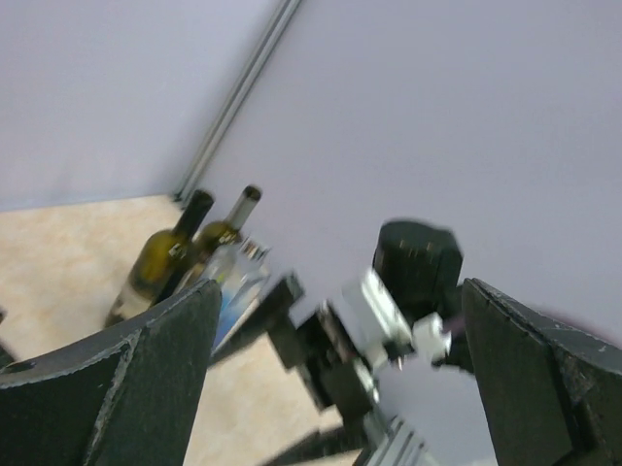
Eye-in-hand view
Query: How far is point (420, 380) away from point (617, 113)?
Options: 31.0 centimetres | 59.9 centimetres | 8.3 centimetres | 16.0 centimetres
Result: 59.9 centimetres
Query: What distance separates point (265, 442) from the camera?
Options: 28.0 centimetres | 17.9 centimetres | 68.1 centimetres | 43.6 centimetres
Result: 68.1 centimetres
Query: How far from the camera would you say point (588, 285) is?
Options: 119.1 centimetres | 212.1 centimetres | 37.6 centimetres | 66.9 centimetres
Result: 66.9 centimetres
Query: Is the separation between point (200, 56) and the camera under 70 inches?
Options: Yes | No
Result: Yes
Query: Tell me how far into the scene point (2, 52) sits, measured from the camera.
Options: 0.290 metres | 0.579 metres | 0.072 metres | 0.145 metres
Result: 0.579 metres
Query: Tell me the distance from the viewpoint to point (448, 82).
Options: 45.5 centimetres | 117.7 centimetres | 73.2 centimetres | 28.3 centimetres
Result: 73.2 centimetres
